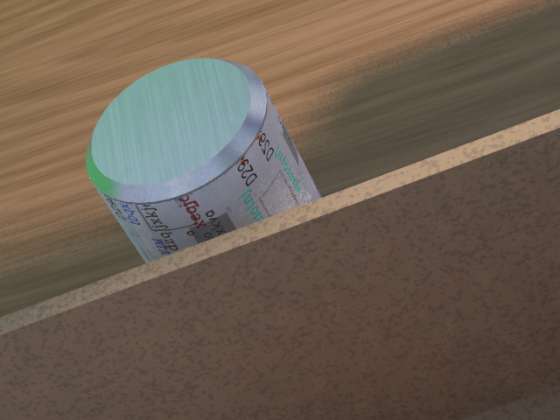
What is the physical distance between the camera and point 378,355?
471mm

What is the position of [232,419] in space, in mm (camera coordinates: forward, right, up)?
(483, -16, -71)

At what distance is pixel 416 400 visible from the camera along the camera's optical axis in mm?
490

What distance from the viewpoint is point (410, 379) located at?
48.2 centimetres

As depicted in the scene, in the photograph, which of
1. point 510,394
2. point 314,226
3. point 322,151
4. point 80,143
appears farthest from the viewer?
point 80,143

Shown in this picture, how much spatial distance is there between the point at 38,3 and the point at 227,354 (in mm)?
379

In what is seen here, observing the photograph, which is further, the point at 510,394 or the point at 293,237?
the point at 510,394

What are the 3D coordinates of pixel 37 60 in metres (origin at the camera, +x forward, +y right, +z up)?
(0.748, -0.127, 0.078)

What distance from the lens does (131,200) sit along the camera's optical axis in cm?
46.1

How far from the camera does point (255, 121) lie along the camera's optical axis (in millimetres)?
463

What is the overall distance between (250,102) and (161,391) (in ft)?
0.324

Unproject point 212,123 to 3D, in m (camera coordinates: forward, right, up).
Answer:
(0.466, -0.022, 0.028)

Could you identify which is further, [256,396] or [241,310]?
[256,396]

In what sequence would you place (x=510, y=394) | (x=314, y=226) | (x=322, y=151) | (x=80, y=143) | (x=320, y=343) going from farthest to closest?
(x=80, y=143)
(x=322, y=151)
(x=510, y=394)
(x=320, y=343)
(x=314, y=226)

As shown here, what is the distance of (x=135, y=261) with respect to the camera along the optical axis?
62.0cm

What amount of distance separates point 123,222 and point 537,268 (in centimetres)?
13.7

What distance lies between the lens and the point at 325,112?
639mm

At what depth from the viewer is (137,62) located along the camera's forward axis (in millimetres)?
715

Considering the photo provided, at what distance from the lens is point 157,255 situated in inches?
19.00

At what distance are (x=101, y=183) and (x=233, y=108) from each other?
0.164ft

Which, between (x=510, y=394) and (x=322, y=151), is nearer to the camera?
(x=510, y=394)

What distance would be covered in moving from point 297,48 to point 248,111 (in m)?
0.218

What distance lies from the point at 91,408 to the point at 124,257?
0.161 meters
